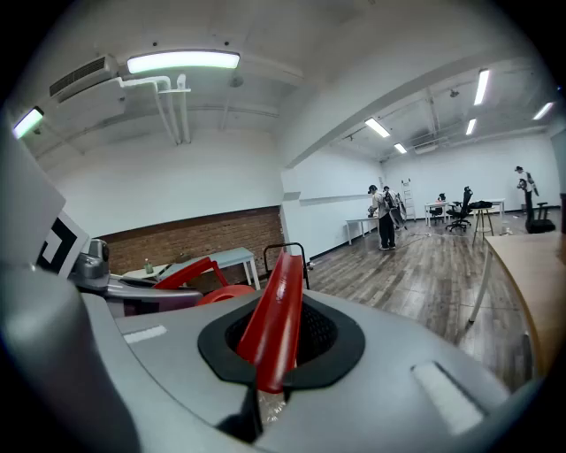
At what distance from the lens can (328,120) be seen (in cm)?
138.3

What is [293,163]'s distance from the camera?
2.336m

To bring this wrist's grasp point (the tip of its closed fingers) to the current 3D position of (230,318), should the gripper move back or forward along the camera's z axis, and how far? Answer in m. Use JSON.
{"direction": "back", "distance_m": 0.047}

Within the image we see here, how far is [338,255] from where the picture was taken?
298.9 cm

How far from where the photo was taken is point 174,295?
94mm

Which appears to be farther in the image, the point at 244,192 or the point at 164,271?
the point at 244,192

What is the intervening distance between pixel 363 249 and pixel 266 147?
3249mm

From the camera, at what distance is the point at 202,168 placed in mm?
1896

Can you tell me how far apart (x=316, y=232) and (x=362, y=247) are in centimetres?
131.8

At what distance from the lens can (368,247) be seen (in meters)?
3.051

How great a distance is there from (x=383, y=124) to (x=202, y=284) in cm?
563.4

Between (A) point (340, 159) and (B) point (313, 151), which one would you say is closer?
(B) point (313, 151)

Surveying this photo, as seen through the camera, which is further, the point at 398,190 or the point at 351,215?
the point at 398,190

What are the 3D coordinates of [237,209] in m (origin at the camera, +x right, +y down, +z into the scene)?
(-0.822, -0.246, 2.185)

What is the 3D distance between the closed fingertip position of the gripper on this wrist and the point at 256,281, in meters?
1.754

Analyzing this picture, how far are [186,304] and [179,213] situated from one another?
88.64 inches

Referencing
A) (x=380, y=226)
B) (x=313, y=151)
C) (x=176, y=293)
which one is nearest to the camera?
(x=176, y=293)

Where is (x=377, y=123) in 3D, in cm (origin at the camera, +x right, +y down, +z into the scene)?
(193.0, -211.2, 206.0)

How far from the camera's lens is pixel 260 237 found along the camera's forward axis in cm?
249.1

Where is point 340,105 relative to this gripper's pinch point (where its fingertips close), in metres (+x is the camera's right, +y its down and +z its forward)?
(0.646, -1.435, 1.077)

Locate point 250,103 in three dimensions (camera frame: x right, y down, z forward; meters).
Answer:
(-0.597, -2.056, 1.780)

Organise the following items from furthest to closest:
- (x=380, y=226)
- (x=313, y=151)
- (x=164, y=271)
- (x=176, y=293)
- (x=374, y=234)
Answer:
(x=374, y=234) → (x=380, y=226) → (x=313, y=151) → (x=164, y=271) → (x=176, y=293)

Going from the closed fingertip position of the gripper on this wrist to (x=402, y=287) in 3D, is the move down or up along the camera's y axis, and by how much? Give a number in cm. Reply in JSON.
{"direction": "down", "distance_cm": 76.1}

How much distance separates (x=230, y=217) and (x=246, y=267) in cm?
93.9

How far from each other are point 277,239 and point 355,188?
10.221ft

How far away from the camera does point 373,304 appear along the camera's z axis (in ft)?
3.880

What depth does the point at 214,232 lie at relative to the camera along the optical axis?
208.9cm
